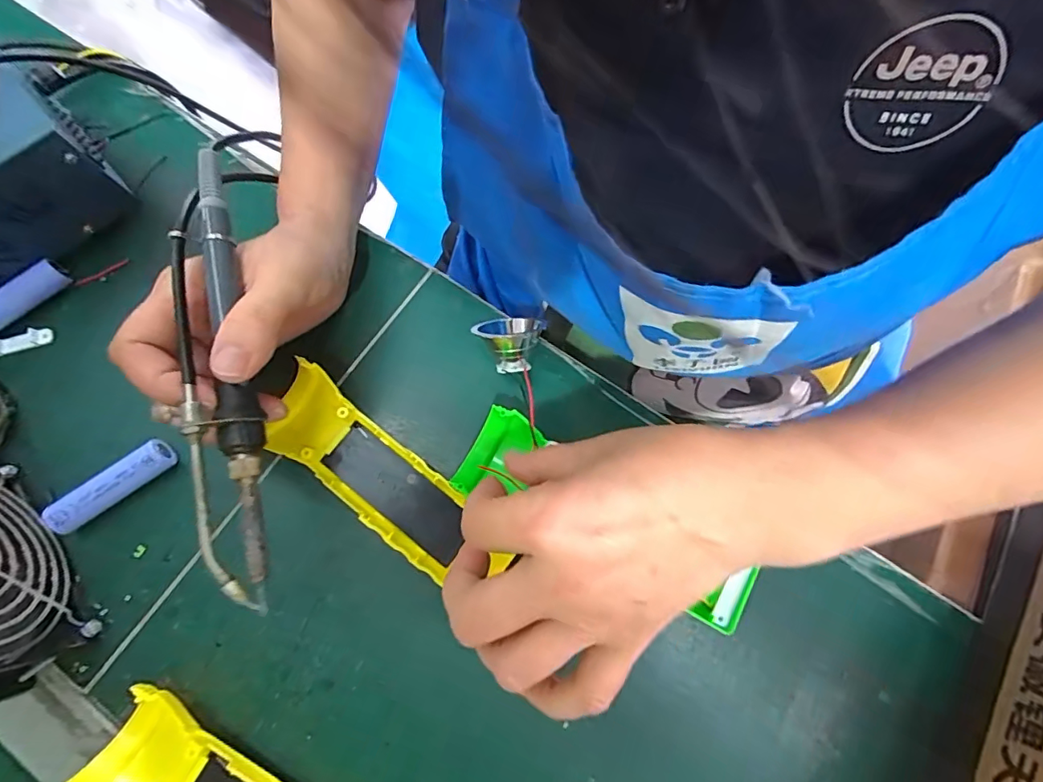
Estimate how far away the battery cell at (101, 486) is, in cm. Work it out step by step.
Edges: (48, 527), (171, 448)
Actual span parallel to the image plane ~ 8.1 cm
Span in pixels = sqrt((171 - 48)**2 + (527 - 448)**2) = 146 px
Focal length ~ 500 px
Distance from the camera = focal length * actual span / span in pixels = 500 * 8.1 / 146 = 27.7 cm
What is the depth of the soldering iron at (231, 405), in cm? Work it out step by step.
Edges: (228, 135), (231, 599)
Actual span parallel to the image plane ~ 20.5 cm
Span in pixels = sqrt((231 - 228)**2 + (599 - 135)**2) = 464 px
Distance from the camera = focal length * actual span / span in pixels = 500 * 20.5 / 464 = 22.1 cm
